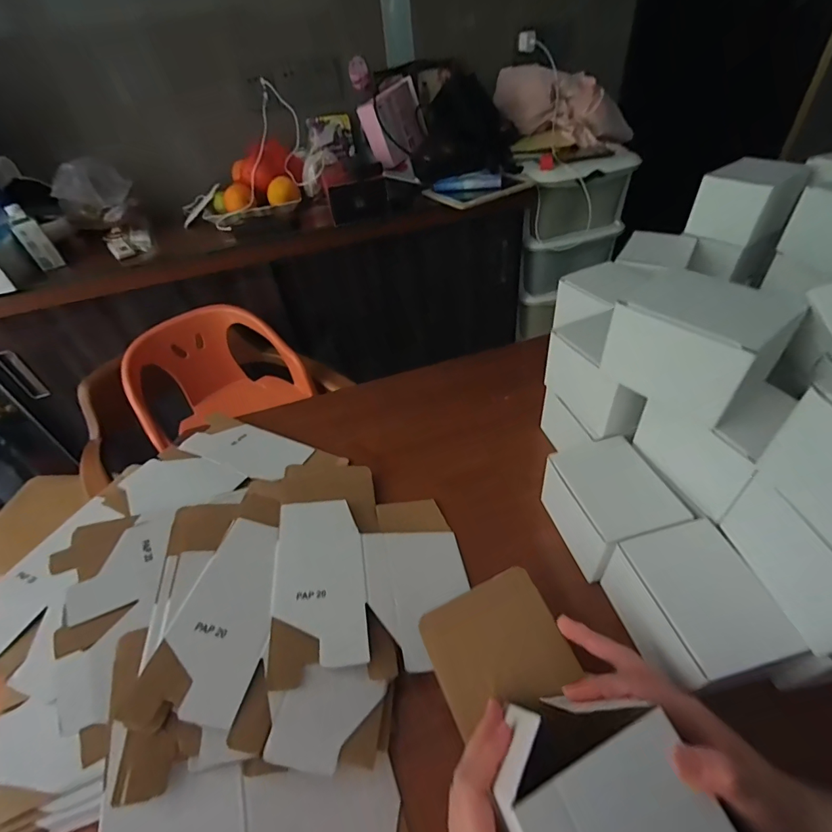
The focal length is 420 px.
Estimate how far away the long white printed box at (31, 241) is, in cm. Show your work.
Opposite edges: (7, 205), (56, 269)
Physical size ≈ 18.2 cm
Apparent size = √((56 − 7)² + (269 − 205)²) = 81 px
Distance = focal length × physical size / apparent size = 420 × 18.2 / 81 = 94.4 cm
